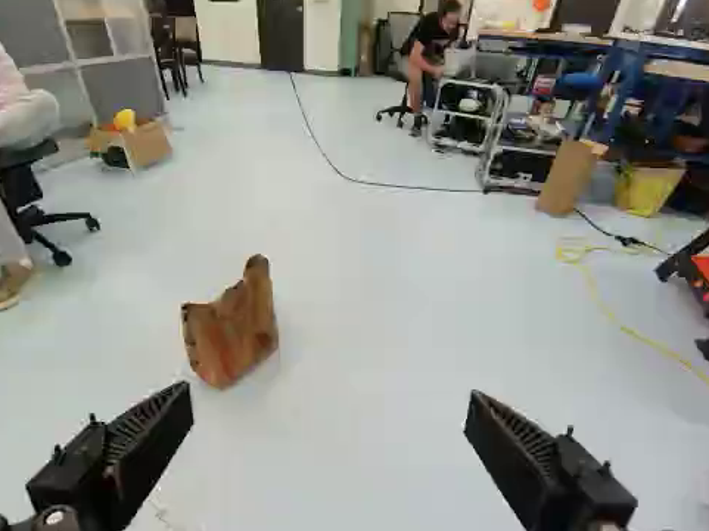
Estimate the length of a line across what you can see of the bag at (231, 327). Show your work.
Real size ≈ 32.4 cm
Opposite edges: (188, 358), (272, 299)
Size in the image = √((272 - 188)² + (358 - 299)²) = 103 px
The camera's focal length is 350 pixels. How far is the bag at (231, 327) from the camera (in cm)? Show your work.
Depth = focal length · real size / size in the image = 350 · 32.4 / 103 = 110.1 cm
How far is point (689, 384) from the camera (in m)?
1.21
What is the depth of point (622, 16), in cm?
516.8
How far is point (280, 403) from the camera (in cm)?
113.5
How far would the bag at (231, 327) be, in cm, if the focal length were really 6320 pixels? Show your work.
Depth = focal length · real size / size in the image = 6320 · 32.4 / 103 = 1988.0 cm
